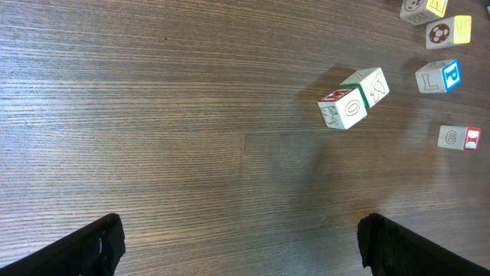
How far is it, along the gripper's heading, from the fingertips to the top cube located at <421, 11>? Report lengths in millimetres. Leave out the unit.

224

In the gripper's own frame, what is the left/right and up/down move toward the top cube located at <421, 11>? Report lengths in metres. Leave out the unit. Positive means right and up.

+0.188, +0.078

